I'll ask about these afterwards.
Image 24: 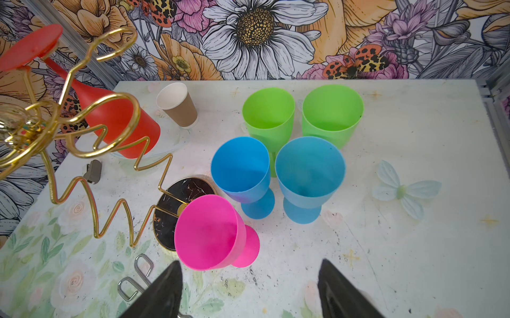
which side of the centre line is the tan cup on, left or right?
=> Left
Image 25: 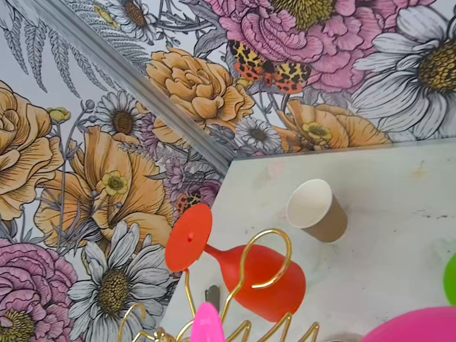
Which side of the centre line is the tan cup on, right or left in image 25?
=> Right
